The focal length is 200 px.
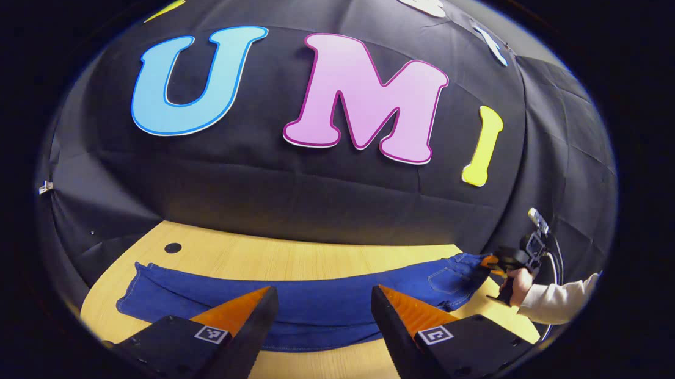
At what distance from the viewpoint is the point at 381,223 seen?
0.545 meters

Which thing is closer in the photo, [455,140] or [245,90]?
[245,90]

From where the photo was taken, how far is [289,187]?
0.442m

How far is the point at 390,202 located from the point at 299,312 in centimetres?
37.5

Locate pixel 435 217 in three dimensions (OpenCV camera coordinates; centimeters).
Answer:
(31.9, 9.7, 56.9)

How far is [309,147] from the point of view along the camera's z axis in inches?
15.58

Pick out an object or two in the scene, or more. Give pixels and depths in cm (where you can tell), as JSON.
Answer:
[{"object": "pale wood-grain worktop", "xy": [308, 260], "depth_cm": 48.9}, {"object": "cuffs", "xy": [134, 286]}, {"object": "waist", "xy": [466, 271]}, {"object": "pale sleeve", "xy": [559, 300]}]

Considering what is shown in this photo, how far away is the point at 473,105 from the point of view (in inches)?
15.95

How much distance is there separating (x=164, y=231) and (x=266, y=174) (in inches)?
17.09

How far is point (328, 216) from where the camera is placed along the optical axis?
510 mm

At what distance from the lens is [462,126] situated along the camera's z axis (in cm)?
42.4

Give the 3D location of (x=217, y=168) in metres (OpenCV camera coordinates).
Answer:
(-0.271, -0.060, 0.383)

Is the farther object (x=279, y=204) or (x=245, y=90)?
(x=279, y=204)

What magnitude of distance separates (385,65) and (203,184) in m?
0.525

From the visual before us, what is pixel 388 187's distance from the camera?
48.0cm

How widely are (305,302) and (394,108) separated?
0.500 m

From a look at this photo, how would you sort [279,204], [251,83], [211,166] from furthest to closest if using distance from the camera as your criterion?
[279,204] → [211,166] → [251,83]

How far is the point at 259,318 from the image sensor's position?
0.091 meters
